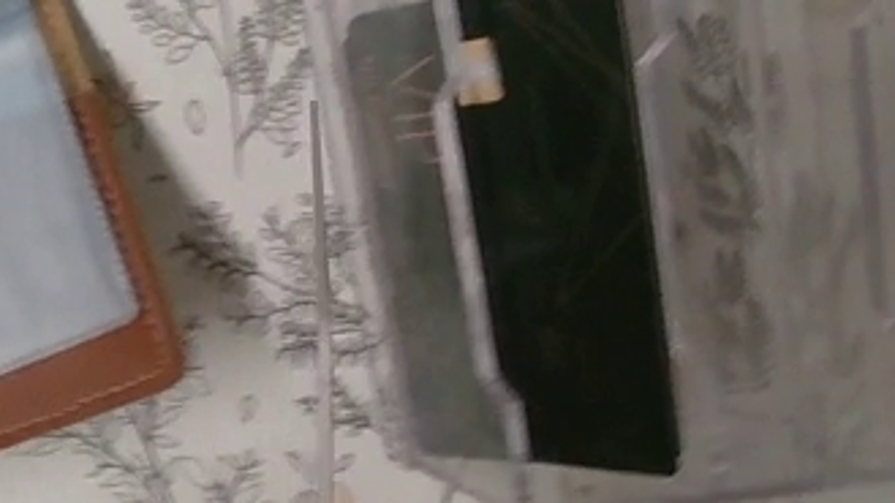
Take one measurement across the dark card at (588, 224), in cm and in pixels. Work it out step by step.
Physical size ≈ 2.9 cm
Edges: (480, 239), (648, 217)
Size in the image = √((648 - 480)² + (239 - 217)²) = 169 px
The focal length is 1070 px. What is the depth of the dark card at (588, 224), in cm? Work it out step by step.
Distance from the camera = focal length × physical size / size in the image = 1070 × 2.9 / 169 = 18.4 cm
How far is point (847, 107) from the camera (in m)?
0.220
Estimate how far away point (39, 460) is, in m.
0.223
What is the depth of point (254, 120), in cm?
21.2
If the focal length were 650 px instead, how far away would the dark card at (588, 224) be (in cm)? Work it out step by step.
Distance from the camera = focal length × physical size / size in the image = 650 × 2.9 / 169 = 11.2 cm
